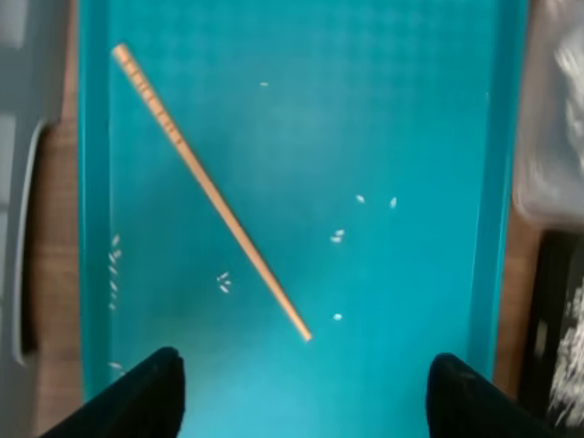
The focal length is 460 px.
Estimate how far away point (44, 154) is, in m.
0.295
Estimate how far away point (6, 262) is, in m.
0.254
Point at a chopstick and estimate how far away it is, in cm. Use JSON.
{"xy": [121, 53], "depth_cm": 29.1}
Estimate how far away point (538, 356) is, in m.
0.361
